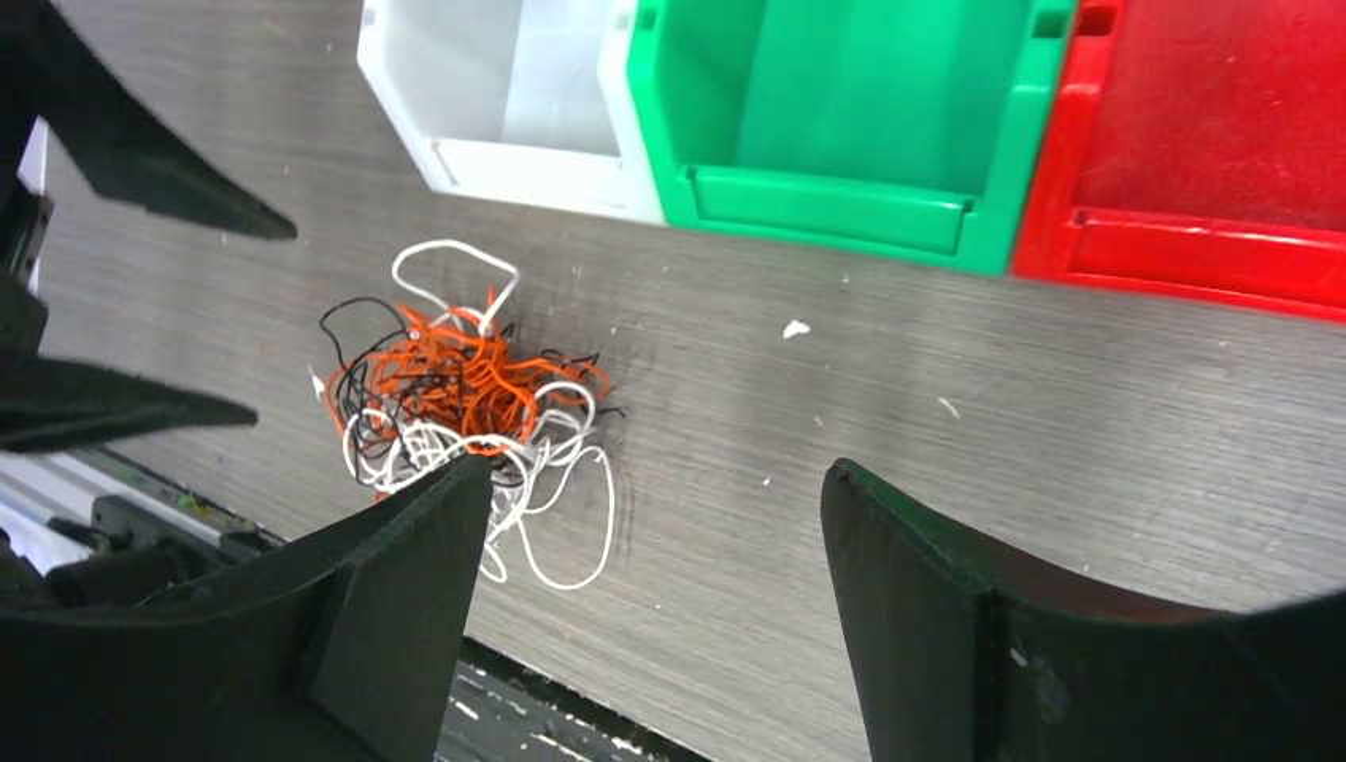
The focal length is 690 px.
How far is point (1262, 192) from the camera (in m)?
0.208
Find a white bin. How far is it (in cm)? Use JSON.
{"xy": [507, 110], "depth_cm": 32.6}
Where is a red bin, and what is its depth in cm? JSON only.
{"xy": [1189, 183], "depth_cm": 21.6}
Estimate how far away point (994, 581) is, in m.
0.080
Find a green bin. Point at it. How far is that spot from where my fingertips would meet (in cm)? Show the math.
Where the fingertips would meet: at (650, 473), depth ~ 14.9 cm
Green bin: at (843, 115), depth ~ 25.9 cm
Ahead = object depth - fingertip depth = 25.9 - 14.9 = 11.0 cm
Right of the fingertips ~ 7.1 cm
Down from the fingertips ~ -12.2 cm
Total distance = sqrt(ahead**2 + right**2 + down**2) = sqrt(11.0**2 + 7.1**2 + (-12.2)**2) = 17.9 cm
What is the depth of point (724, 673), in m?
0.296
